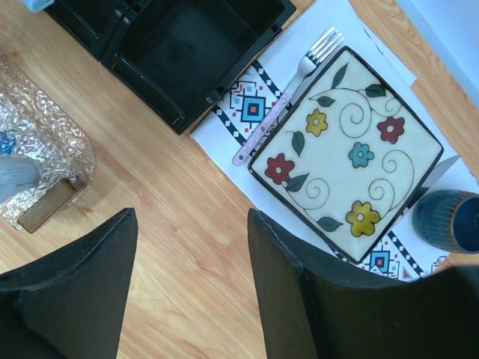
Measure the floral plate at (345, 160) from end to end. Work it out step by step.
Physical span ≈ 21.3 cm
Endpoints: (299, 216), (399, 97)
Span in pixels = √((399 − 299)² + (216 − 97)²) = 155 px
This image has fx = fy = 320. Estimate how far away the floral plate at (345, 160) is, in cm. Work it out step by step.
Depth = focal length × physical span / span in pixels = 320 × 21.3 / 155 = 44.0 cm
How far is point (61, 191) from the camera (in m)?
0.301
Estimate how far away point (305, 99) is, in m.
0.405
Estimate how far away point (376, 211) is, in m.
0.439
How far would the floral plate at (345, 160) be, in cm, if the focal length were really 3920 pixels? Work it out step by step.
Depth = focal length × physical span / span in pixels = 3920 × 21.3 / 155 = 538.7 cm
